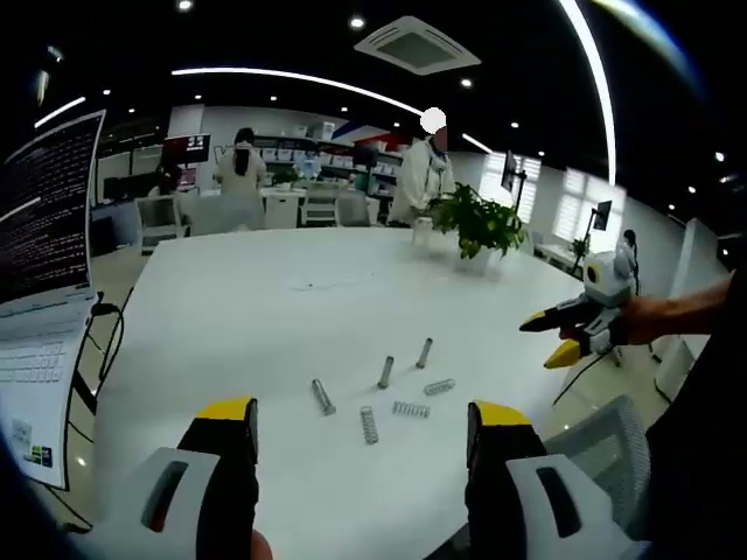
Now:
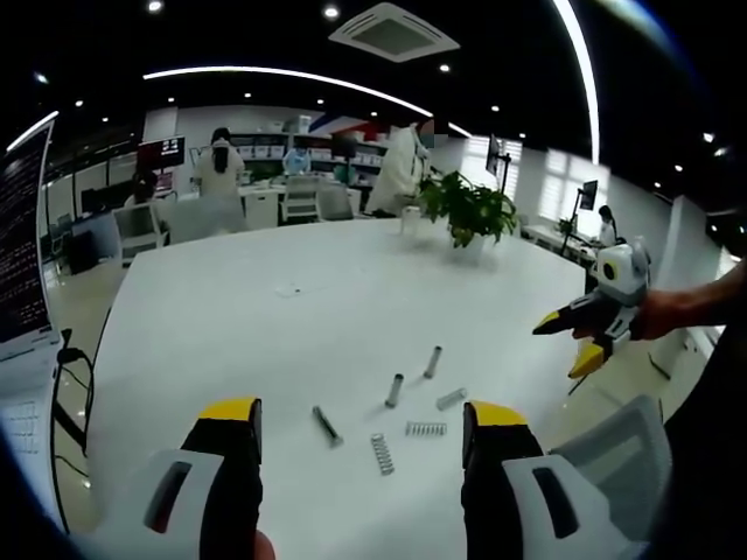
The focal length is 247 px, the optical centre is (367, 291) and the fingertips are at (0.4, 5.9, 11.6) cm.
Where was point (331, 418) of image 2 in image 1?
[328, 391]
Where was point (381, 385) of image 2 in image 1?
[375, 369]
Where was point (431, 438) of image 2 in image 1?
[416, 418]
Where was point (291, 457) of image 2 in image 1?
[286, 421]
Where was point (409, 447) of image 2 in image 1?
[394, 423]
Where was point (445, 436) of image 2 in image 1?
[428, 418]
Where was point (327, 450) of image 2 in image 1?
[320, 417]
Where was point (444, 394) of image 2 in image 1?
[432, 382]
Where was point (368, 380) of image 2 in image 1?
[364, 363]
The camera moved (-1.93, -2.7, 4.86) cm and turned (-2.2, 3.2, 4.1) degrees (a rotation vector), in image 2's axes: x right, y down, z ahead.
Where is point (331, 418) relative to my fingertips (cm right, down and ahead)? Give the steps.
Same point in image 1: (328, 391)
Lens distortion: too large to triangulate
Estimated depth: about 28.3 cm
Right of the camera: about -4.5 cm
Down from the camera: about 16.2 cm
From the fingertips = (right, down, depth) - fingertips = (-4.5, 16.2, 28.3) - (0.4, 5.9, 11.6) = (-4.9, 10.3, 16.7) cm
Between the fingers? no
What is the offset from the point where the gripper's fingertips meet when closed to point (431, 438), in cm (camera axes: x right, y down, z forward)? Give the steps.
Same point in image 1: (416, 418)
Lens distortion: too large to triangulate
Estimated depth: about 26.6 cm
Right of the camera: about 8.1 cm
Down from the camera: about 18.6 cm
From the fingertips = (right, down, depth) - fingertips = (8.1, 18.6, 26.6) - (0.4, 5.9, 11.6) = (7.7, 12.7, 15.0) cm
Between the fingers? no
